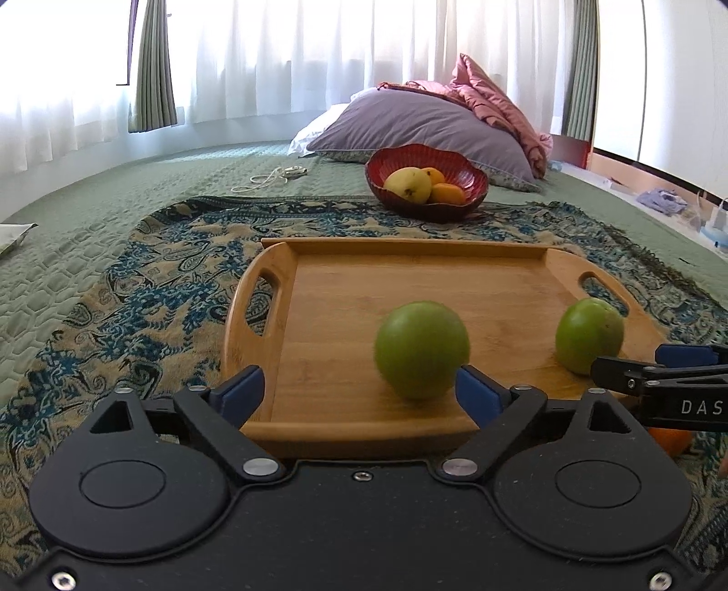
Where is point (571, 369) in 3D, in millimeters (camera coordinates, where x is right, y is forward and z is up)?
(158, 216, -63)

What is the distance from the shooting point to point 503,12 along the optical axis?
45.86 inches

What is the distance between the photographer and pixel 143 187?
77.2cm

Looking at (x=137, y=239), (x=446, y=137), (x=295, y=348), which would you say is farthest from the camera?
(x=446, y=137)

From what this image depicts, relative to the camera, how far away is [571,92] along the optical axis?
134.3cm

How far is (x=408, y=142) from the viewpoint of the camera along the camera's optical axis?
2.915ft

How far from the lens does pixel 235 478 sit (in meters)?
0.06

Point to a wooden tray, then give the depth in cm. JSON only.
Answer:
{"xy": [410, 248], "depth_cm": 37.6}

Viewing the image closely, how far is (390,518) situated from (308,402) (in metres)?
0.16

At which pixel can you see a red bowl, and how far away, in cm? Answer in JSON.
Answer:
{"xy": [473, 180], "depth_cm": 57.2}

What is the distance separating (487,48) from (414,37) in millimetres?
383

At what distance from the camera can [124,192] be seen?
0.75 metres

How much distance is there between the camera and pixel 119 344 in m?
0.23

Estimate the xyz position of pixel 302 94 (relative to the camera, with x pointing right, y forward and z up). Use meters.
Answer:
(-0.283, 1.401, 0.901)

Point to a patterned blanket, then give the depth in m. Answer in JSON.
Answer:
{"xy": [150, 282], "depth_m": 0.315}

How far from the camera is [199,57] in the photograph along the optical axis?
1.22 m

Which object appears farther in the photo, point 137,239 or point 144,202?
point 144,202

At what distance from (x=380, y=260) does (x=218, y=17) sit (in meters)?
1.62

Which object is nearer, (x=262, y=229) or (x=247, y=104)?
(x=262, y=229)

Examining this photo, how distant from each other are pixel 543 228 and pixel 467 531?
556 mm
